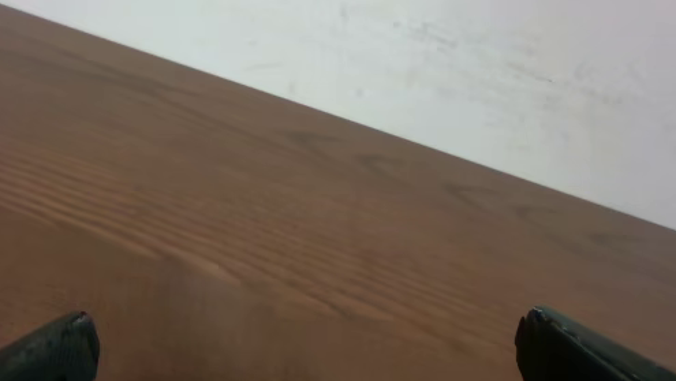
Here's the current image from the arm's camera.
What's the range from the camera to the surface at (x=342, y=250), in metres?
~0.383 metres.
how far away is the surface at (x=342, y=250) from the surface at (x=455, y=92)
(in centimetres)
~30.4 centimetres.
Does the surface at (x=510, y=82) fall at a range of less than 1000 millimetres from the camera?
Yes.
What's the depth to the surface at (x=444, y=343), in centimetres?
~33.8 centimetres.
